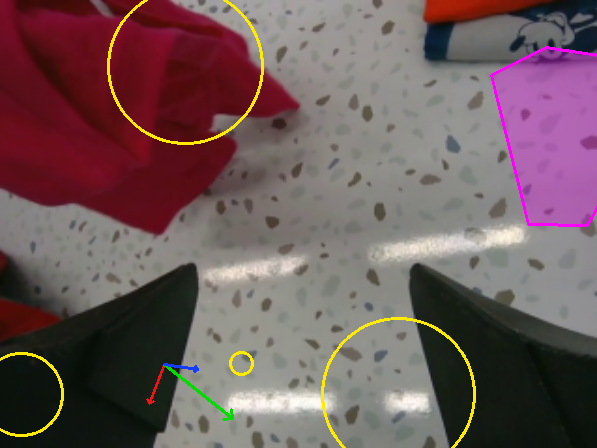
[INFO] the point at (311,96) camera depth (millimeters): 457
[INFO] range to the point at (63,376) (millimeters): 68
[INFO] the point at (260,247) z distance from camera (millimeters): 440
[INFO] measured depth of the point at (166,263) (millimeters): 484
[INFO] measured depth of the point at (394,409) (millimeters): 354
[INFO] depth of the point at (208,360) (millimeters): 434
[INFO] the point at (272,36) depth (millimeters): 498
